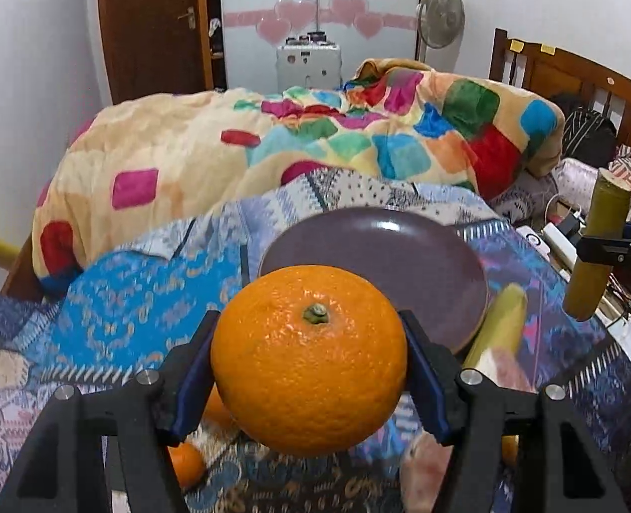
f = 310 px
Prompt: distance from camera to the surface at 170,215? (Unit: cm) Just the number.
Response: 44.1

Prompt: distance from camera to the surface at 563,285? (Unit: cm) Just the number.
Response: 24.6

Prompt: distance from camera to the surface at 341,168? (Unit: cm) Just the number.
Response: 46.1

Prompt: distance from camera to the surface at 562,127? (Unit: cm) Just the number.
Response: 49.3

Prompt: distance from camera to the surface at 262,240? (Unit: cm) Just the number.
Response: 42.3

